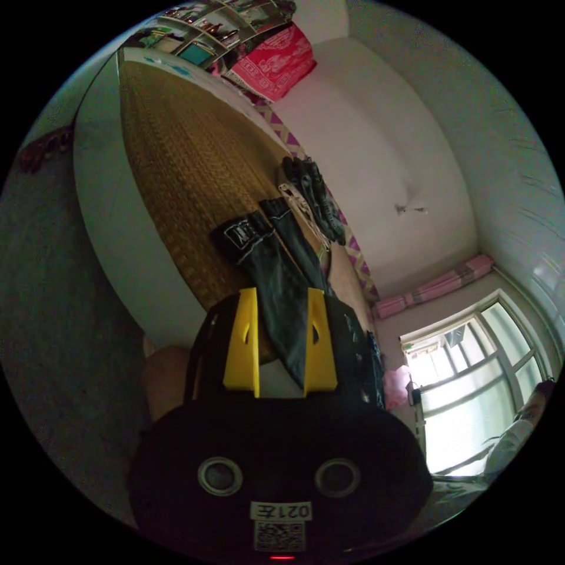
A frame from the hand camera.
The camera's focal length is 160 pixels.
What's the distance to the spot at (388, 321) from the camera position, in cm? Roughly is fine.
219cm
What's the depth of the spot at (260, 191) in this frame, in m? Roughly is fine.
0.42m
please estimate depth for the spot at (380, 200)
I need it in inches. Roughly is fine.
70in
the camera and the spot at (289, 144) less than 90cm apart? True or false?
false
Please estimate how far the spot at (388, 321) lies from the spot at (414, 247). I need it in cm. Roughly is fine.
115cm
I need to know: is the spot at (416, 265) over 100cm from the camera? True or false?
true
